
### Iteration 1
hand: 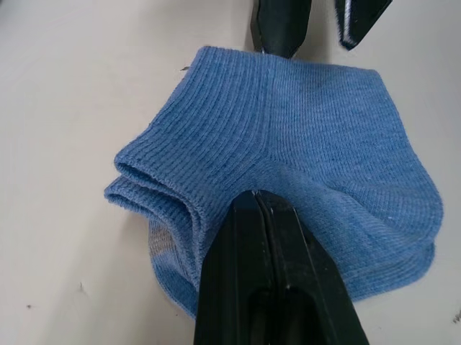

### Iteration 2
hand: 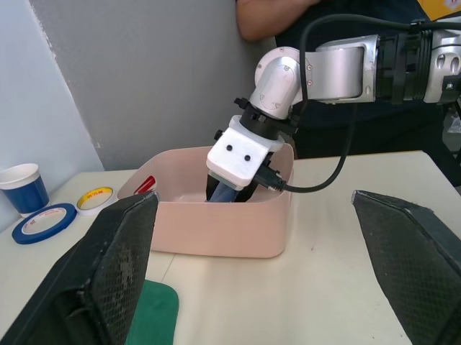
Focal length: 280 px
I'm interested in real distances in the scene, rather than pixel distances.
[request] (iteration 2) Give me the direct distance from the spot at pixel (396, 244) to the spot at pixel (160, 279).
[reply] 36.2 cm
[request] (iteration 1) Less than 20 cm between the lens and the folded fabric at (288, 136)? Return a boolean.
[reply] True
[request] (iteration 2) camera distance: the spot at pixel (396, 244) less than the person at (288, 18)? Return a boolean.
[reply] True
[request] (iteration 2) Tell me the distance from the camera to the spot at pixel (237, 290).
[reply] 34.5 cm
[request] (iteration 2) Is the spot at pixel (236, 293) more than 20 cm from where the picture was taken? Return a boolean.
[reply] True
